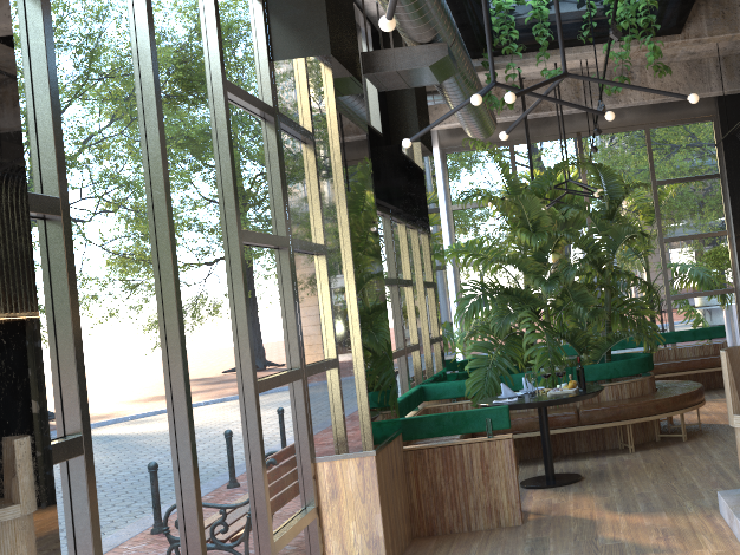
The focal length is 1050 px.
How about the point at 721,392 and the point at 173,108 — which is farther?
the point at 721,392

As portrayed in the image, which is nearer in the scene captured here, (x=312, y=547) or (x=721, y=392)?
(x=312, y=547)

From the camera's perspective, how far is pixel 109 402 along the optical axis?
13.7 feet

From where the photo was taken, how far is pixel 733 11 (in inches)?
396

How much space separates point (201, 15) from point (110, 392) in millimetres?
2376

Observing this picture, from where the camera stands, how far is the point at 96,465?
4.02 metres

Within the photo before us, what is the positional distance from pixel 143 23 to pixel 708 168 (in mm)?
10958

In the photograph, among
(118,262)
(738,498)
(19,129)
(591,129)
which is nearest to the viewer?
(19,129)

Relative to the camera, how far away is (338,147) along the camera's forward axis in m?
6.70

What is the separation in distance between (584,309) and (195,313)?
19.2 ft

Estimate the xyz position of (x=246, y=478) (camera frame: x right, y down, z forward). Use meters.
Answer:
(-0.61, 1.03, 5.61)

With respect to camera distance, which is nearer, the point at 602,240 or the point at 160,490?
the point at 160,490

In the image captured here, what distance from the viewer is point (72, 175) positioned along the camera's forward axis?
4.08 metres

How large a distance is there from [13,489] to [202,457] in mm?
2465

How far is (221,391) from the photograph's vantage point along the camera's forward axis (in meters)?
5.39

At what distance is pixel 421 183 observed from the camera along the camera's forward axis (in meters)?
10.6

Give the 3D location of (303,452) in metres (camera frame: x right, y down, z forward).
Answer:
(-0.39, 1.07, 6.65)

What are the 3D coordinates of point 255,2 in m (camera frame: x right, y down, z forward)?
(-0.71, -1.72, 6.74)

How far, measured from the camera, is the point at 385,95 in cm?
1070

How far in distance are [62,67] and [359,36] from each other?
623cm

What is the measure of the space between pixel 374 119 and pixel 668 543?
5.23 metres

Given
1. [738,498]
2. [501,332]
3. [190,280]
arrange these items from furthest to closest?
[501,332], [738,498], [190,280]

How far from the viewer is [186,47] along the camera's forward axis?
544 cm
